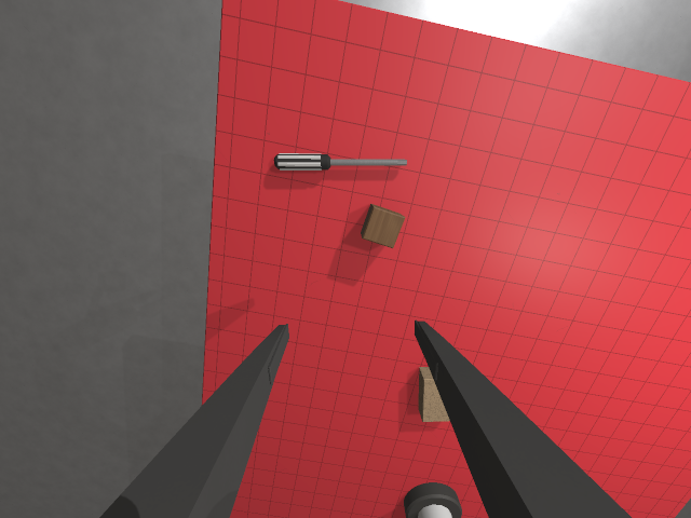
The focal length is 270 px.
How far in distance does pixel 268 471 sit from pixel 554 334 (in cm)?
47.2

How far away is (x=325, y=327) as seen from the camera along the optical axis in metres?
0.36

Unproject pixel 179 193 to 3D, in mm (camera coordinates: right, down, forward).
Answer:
(-559, -220, 911)

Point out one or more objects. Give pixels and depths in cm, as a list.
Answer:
- screwdriver [325, 162]: 28.2 cm
- box [430, 398]: 35.7 cm
- block [382, 226]: 28.1 cm

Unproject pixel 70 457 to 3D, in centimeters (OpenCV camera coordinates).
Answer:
(-128.7, 92.8, 126.5)

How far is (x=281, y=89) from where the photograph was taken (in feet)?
0.91

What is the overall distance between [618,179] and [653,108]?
0.07 m

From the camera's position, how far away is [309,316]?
35.2 cm

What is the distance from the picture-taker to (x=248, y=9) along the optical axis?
0.26m

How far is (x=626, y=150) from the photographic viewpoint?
0.951 feet

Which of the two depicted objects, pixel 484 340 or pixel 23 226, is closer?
pixel 484 340

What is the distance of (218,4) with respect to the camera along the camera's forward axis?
0.76 metres

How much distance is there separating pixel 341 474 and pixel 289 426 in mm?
124

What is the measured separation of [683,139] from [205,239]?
42.75 inches

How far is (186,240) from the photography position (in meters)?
0.96

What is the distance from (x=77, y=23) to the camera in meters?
0.78

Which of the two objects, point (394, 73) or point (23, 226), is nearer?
point (394, 73)

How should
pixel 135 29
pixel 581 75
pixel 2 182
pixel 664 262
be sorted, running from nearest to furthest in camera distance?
pixel 581 75
pixel 664 262
pixel 135 29
pixel 2 182
